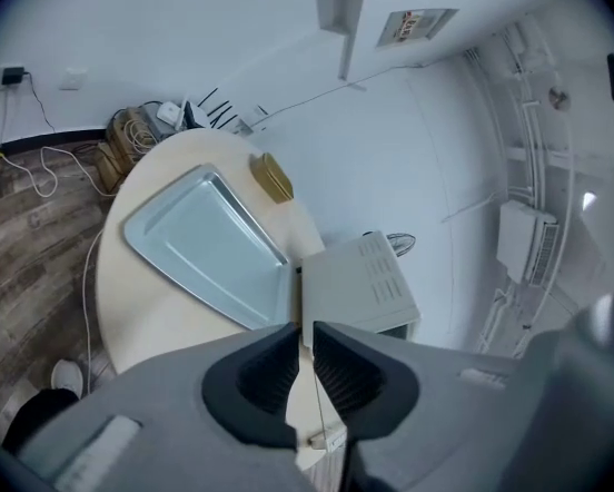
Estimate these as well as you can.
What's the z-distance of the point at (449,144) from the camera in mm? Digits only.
1331
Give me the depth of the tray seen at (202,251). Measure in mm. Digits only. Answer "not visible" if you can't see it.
224
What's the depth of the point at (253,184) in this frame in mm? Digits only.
442
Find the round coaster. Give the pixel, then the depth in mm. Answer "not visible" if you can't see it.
not visible
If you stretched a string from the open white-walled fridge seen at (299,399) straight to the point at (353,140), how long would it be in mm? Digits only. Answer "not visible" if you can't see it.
not visible
